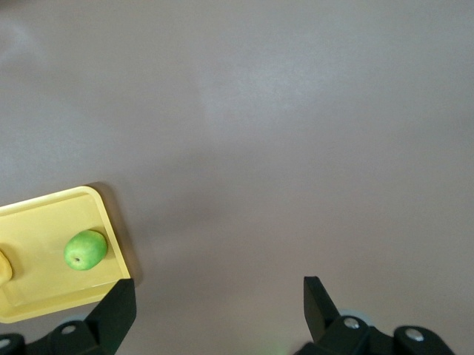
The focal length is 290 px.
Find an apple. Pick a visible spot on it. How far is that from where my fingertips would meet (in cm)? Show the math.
Where the fingertips would meet: pixel (219, 282), depth ≈ 16.4 cm
Apple: pixel (85, 250), depth ≈ 58.0 cm
Ahead = object depth - fingertip depth = 58.0 - 16.4 = 41.6 cm
Right of the fingertips ≈ -30.1 cm
Down from the fingertips ≈ 8.7 cm
Total distance = √(ahead² + right² + down²) = √(41.6² + (-30.1)² + 8.7²) = 52.1 cm
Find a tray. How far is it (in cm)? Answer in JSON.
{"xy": [44, 222], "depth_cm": 63.6}
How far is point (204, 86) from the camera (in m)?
0.59
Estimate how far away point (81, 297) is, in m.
0.65
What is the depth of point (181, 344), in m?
0.71
